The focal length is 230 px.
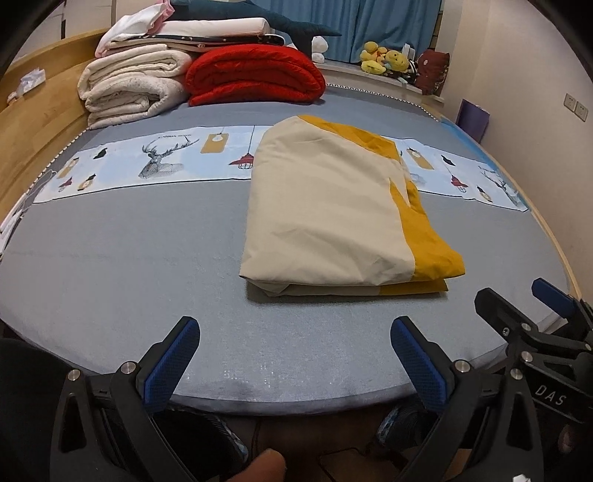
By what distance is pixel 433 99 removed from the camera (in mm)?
1117

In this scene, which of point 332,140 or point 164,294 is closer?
point 164,294

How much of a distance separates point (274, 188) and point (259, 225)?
2.87 inches

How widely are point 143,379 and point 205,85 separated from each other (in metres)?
0.978

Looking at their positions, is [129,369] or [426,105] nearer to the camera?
[129,369]

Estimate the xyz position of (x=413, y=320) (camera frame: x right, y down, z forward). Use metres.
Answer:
(0.164, 0.096, 0.276)

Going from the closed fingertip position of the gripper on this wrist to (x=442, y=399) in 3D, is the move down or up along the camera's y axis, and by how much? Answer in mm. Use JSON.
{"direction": "down", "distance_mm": 19}

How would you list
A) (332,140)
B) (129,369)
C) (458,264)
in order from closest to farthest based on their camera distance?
(129,369)
(458,264)
(332,140)

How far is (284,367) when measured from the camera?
23.2 centimetres

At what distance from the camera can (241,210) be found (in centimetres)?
38.1

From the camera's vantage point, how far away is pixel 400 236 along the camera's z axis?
280 millimetres

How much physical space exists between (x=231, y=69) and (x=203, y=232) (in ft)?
2.351

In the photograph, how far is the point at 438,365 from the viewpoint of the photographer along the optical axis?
70 mm

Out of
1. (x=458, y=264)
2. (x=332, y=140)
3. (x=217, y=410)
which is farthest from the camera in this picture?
(x=332, y=140)

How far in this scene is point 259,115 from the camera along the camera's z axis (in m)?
0.684

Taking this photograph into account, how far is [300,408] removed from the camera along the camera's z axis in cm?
20.8

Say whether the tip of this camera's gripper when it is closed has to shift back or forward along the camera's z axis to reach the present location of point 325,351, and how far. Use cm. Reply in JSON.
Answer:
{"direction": "forward", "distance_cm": 11.6}

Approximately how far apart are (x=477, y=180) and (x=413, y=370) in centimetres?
85.8

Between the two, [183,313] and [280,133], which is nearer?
[183,313]

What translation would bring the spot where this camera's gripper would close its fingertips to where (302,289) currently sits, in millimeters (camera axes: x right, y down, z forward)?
(10, 13, 150)

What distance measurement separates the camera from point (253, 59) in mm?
617

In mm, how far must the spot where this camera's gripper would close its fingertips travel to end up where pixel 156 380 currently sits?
85

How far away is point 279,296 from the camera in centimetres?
28.7

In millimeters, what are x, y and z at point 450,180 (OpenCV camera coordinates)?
(466, -210, 550)

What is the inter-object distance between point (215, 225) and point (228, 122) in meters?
0.476

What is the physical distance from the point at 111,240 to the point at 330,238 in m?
0.373

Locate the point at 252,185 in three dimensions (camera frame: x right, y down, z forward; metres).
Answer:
(-0.064, -0.098, 0.331)
